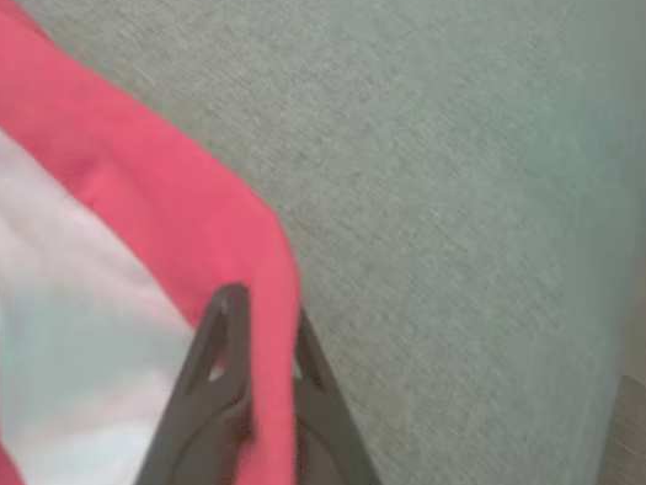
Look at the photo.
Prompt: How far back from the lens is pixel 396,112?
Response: 20.4 centimetres

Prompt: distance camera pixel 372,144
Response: 19.1 centimetres

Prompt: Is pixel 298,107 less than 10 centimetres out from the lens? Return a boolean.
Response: false

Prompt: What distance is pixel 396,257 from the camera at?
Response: 17.2 centimetres

